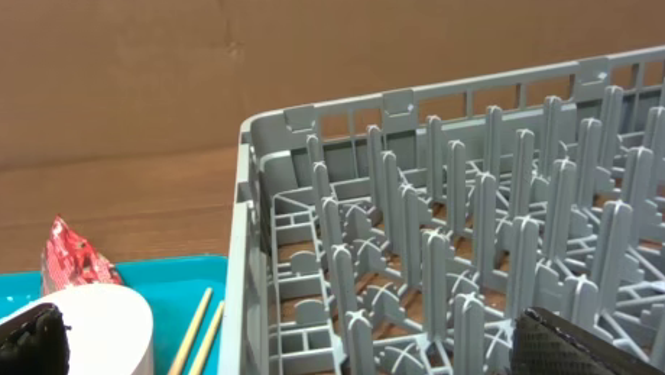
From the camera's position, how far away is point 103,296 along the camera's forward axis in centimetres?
32.3

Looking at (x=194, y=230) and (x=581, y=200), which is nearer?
(x=581, y=200)

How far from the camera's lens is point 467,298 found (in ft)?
0.74

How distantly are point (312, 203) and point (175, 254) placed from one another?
14.4 cm

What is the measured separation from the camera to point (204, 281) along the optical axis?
15.55 inches

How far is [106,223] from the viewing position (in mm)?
501

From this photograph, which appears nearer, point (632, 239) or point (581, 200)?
point (632, 239)

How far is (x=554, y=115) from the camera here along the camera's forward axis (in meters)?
0.45

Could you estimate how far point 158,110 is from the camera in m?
0.62

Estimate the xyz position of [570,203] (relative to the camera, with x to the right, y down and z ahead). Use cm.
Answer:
(16.0, 1.0, 33.4)

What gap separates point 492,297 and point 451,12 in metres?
0.35

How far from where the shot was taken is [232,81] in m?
0.60

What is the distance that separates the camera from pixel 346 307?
0.920 feet

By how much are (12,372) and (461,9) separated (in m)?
0.57

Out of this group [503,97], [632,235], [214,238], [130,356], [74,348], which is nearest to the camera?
[130,356]

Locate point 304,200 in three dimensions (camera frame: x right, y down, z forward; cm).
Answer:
(-3.0, 1.3, 48.1)

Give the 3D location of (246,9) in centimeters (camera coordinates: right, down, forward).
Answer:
(-10.4, -21.5, 54.9)

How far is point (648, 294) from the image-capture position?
0.33m

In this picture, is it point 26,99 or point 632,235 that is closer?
point 632,235

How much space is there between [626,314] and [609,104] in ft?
0.69

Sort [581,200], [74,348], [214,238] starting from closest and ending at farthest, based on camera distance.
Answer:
[74,348] → [581,200] → [214,238]

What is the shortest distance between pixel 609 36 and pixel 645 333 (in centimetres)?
39.7

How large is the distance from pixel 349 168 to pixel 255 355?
28.2 cm
